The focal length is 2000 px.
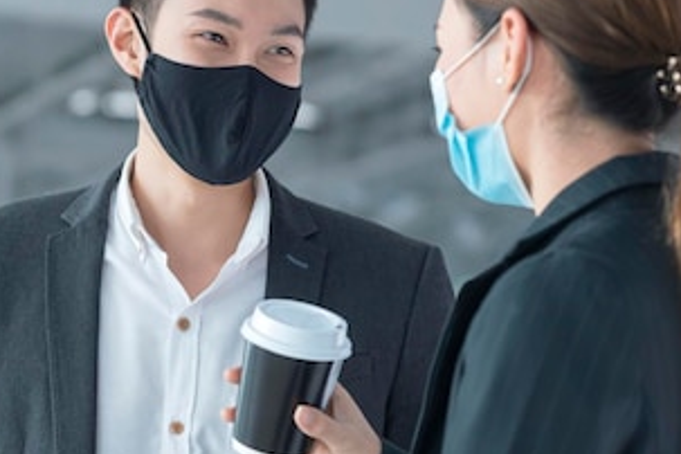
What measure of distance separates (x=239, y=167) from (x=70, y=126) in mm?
22976

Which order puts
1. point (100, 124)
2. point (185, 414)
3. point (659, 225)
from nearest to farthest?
point (659, 225) → point (185, 414) → point (100, 124)

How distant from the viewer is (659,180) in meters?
1.51

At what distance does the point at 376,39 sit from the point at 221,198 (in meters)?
9.38

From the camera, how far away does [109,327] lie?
2.17 m

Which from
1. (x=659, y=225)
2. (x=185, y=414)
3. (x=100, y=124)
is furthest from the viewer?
(x=100, y=124)

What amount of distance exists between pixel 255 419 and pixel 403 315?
52 cm

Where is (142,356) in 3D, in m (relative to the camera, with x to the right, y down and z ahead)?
(-0.21, 0.14, 2.14)

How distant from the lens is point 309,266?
2206 mm

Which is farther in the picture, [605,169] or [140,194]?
[140,194]

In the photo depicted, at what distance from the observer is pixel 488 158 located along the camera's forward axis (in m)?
1.65

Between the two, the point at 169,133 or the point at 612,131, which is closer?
the point at 612,131

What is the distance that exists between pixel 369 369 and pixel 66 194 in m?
0.42

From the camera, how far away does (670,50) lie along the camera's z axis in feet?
4.98

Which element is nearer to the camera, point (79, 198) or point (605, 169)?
point (605, 169)

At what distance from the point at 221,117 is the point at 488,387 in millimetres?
842

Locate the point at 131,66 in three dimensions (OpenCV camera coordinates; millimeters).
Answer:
(-238, -183, 2271)

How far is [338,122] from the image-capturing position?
25737 mm

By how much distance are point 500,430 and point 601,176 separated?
0.79 ft

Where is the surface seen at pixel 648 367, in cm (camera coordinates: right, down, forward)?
(21, 10, 139)

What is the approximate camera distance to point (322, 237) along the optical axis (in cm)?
223

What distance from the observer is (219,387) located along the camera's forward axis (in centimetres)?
211

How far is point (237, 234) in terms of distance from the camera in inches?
88.9
